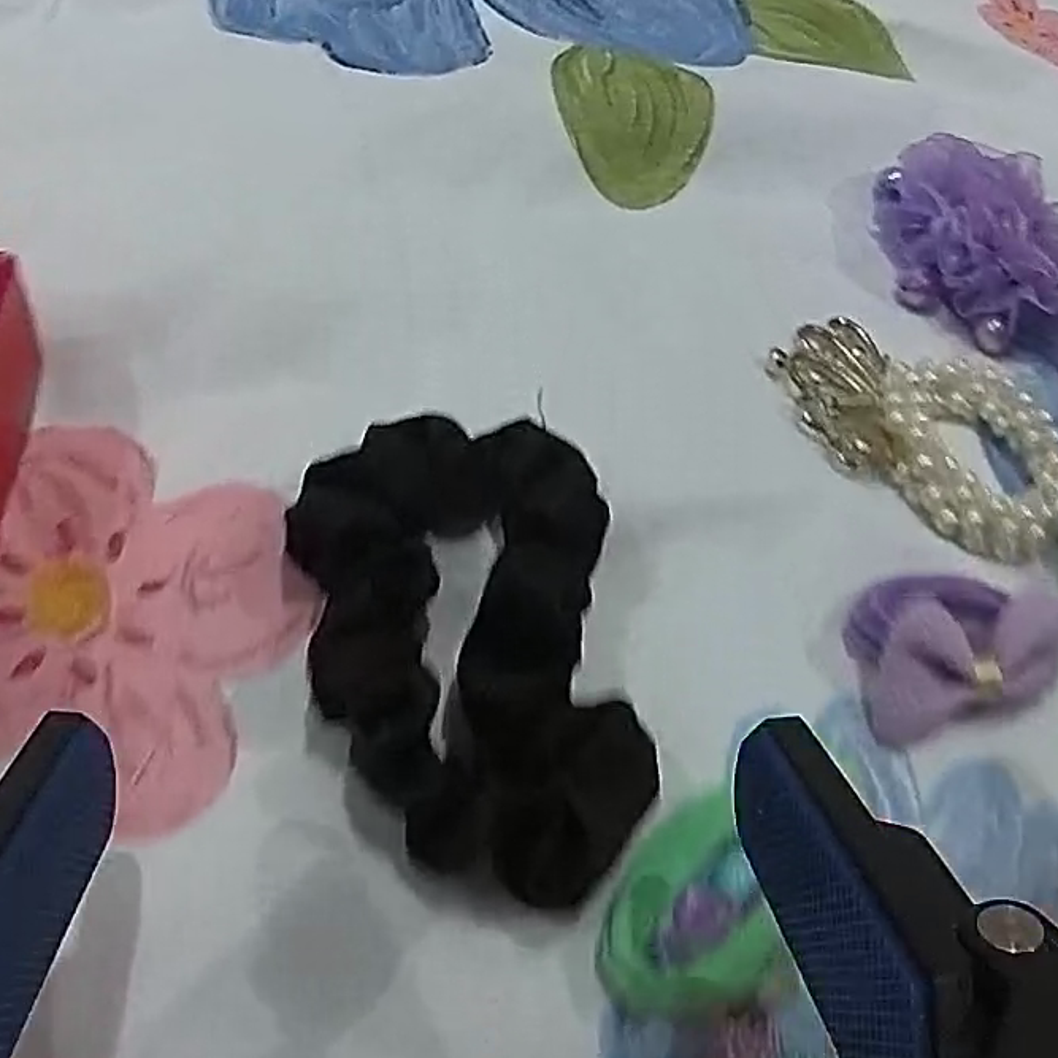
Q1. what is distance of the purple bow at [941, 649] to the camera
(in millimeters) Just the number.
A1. 170

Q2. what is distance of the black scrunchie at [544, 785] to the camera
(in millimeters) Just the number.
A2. 146

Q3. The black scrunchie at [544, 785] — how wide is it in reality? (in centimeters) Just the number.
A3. 4.4

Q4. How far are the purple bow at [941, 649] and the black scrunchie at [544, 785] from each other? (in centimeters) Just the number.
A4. 8.7

